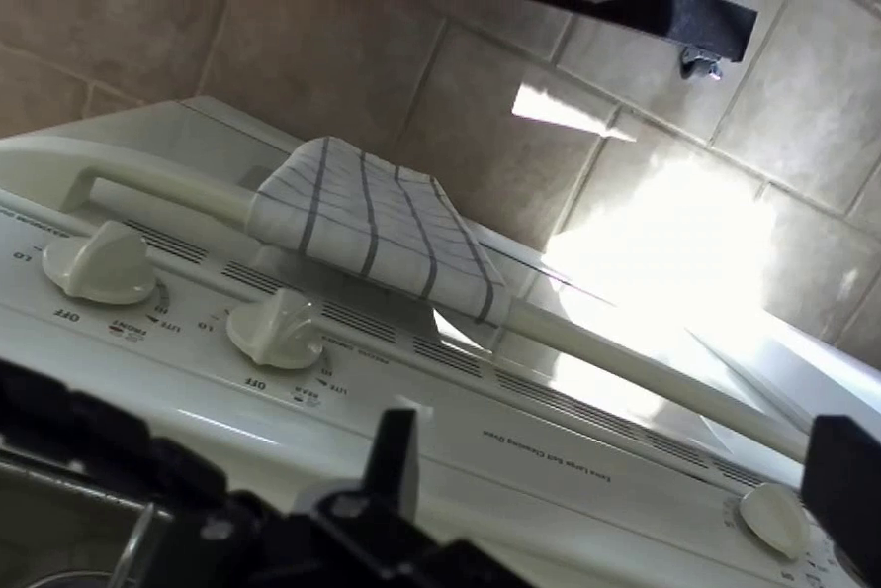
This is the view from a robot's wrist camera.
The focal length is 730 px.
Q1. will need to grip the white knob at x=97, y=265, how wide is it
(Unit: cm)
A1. About 4.3 cm.

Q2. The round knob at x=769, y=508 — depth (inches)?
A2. About 18.5 in.

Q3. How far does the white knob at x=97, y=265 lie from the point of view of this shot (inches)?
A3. About 13.4 in.

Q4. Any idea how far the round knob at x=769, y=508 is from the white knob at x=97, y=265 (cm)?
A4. About 41.5 cm.

